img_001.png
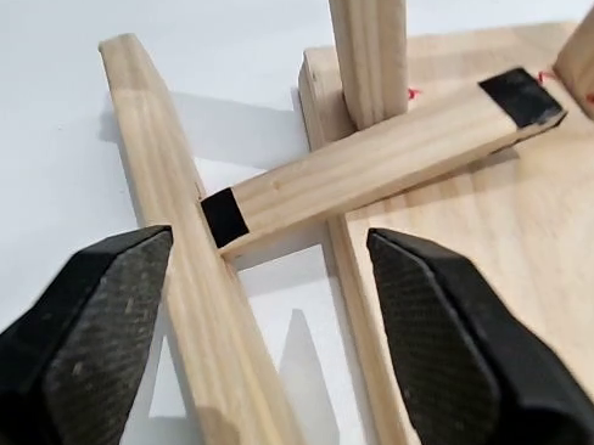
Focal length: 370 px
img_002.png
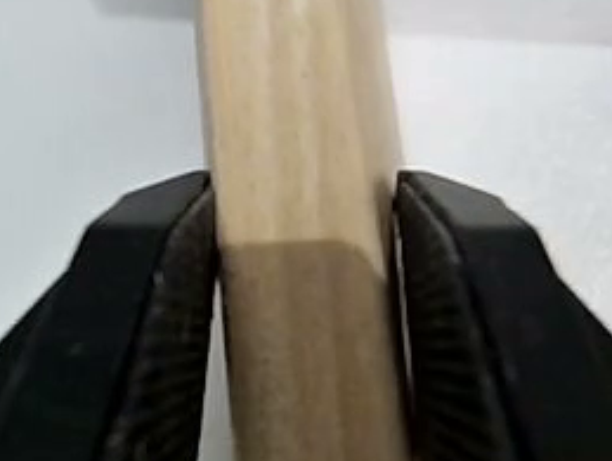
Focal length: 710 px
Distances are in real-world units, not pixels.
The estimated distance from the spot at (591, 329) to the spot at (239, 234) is 4.2 cm.
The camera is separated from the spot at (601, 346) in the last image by 6.4 cm.
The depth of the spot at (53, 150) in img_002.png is 12.8 cm.
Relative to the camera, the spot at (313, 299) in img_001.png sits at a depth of 14.5 cm.
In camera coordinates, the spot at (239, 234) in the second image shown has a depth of 8.8 cm.
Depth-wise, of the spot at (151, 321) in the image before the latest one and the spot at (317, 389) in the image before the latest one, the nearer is the spot at (151, 321) in the image before the latest one.
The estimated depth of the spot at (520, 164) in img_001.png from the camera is 15.0 cm.
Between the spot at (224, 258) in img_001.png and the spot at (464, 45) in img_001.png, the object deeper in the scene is the spot at (464, 45) in img_001.png.
